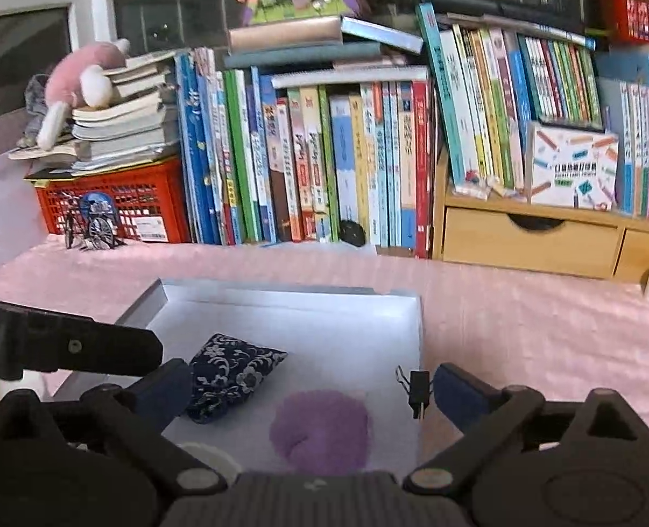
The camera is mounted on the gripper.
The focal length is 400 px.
In three-dimensional space, how far apart are the pouch @ [231, 373] and pixel [345, 250]? No need to be exact. Write numbers in words. thirty centimetres
How far is the pouch @ [231, 373] from me, looking through this camera? No need to be exact. Write numbers in words. thirty-one centimetres
How far off is pixel [606, 365] from pixel [641, 217]? No need to be exact. Write numbers in words. twenty-three centimetres
the depth at pixel [56, 194]? No need to be exact. Write numbers in words. sixty-four centimetres
For my depth test, please say which of pixel [55, 421] and pixel [157, 329] is the farther object. pixel [157, 329]
Find the depth of pixel [606, 365]. No need to be exact. Write numbers in words. thirty-one centimetres
